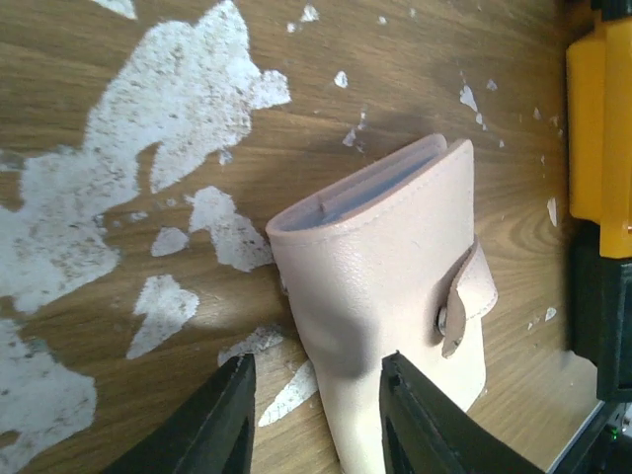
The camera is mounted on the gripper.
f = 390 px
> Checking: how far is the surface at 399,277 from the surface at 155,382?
6.4 cm
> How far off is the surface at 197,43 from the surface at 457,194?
8.1 cm
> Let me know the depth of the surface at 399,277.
10.2 cm
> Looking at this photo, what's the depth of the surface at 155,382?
8.5 cm
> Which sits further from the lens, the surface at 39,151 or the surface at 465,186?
The surface at 465,186
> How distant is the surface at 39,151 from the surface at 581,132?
24.1 cm
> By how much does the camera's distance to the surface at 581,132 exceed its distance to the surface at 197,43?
12.6 cm
